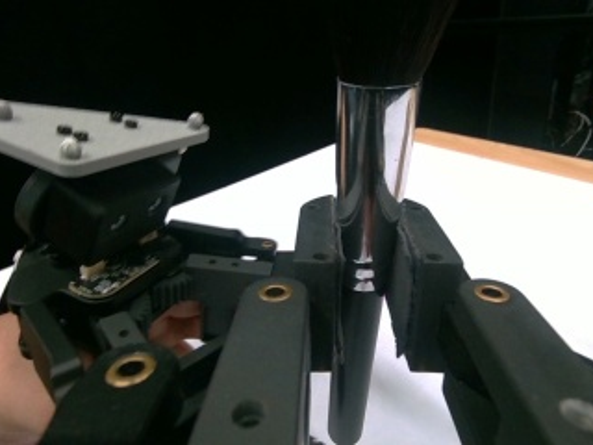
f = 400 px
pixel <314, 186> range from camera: 0.471 m
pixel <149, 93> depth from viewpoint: 0.980 m
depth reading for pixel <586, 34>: 1.500 m
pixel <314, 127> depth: 1.388 m
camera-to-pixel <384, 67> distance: 0.070 m
